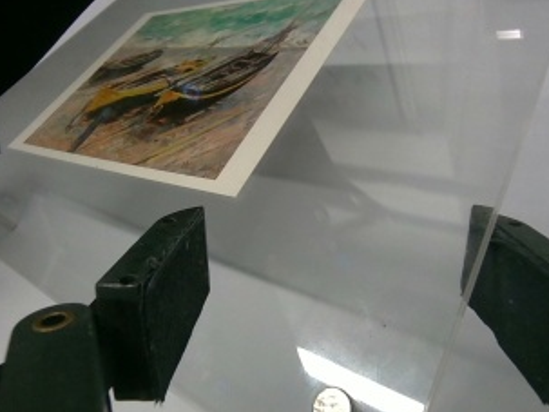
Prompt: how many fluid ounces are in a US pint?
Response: There are 16 US fluid ounces in a US pint.

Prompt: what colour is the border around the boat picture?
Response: off-white

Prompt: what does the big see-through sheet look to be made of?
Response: clear plastic, maybe acrylic

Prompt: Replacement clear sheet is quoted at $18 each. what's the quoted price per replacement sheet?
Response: $18 each

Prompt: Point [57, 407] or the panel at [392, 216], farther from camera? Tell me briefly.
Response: The farther one is the panel at [392, 216].

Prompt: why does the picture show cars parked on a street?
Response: it doesn't, it shows boats on a shore

